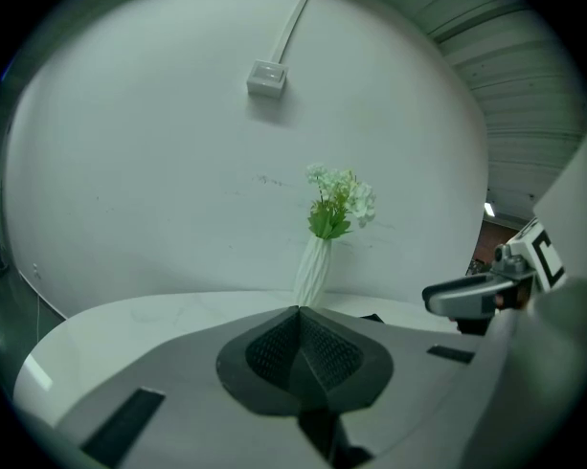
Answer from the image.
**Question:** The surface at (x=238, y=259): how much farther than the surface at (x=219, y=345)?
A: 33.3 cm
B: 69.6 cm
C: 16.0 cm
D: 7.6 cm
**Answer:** A

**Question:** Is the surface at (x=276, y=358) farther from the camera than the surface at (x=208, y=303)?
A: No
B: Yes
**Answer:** A

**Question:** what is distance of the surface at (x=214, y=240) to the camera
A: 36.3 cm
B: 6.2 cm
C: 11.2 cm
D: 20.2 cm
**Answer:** A

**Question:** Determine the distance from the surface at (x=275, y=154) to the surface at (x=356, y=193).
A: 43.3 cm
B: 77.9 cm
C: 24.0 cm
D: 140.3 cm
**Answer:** C

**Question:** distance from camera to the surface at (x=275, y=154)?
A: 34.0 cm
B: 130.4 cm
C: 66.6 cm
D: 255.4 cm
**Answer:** A

